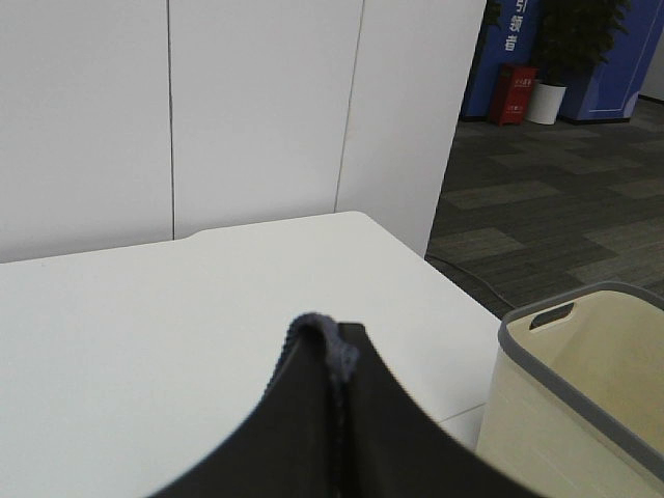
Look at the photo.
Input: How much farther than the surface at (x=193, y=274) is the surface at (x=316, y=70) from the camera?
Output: About 15.7 cm further away.
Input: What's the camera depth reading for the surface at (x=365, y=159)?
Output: 130.9 cm from the camera.
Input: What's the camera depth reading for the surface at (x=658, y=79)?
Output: 641.5 cm or so.
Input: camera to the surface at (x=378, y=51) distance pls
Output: Looks like 117.2 cm.
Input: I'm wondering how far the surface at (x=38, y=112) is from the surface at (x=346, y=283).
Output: Roughly 60.9 cm in a straight line.
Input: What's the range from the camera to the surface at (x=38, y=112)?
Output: It's roughly 86.5 cm from the lens.
